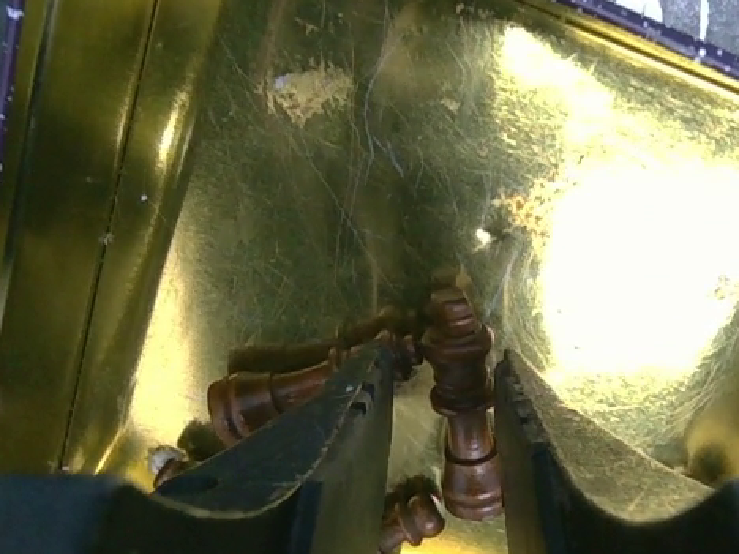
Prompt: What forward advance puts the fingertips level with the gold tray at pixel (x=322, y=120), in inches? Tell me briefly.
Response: 1.4 inches more.

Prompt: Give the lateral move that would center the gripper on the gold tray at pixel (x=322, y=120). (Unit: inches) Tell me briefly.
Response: Close to 1.0 inches to the left.

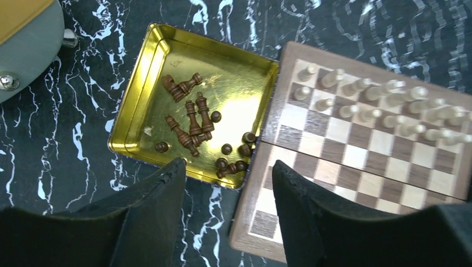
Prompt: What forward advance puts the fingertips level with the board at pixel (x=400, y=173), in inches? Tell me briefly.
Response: 3.3 inches more.

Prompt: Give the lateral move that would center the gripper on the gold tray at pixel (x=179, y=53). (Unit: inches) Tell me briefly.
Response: Close to 2.8 inches to the left.

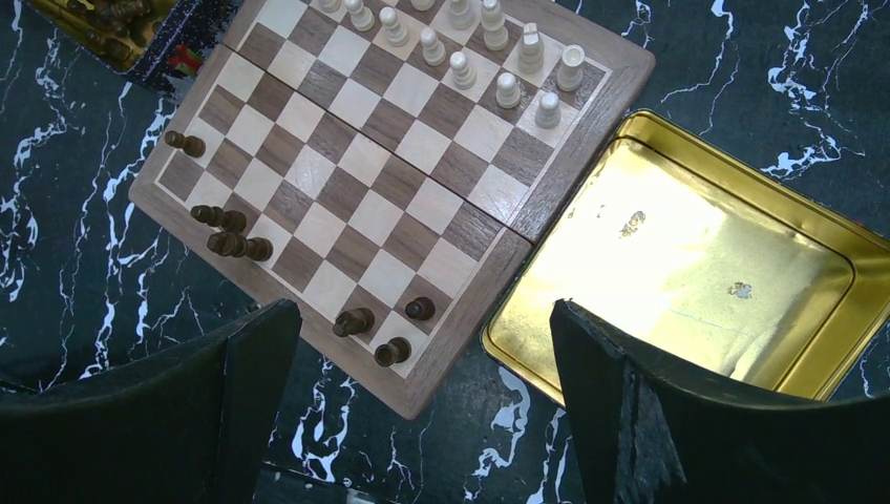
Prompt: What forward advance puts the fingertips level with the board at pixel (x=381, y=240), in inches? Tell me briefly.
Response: 5.0 inches more.

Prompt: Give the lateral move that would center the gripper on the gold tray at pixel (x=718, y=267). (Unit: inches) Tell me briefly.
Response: Close to 7.2 inches to the right.

